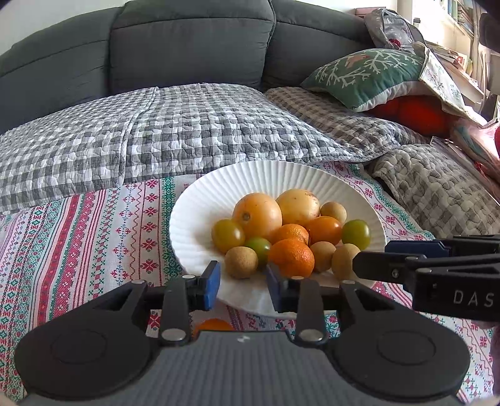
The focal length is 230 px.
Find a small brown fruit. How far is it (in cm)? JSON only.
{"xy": [241, 262], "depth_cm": 17.7}
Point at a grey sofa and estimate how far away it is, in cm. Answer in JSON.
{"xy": [187, 47], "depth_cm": 61.3}
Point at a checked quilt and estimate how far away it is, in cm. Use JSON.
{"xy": [187, 125], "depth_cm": 35.0}
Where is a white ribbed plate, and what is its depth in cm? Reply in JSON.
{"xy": [219, 200], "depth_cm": 25.8}
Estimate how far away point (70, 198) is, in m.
0.279
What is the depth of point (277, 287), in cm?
10.9
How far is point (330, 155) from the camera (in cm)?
33.8
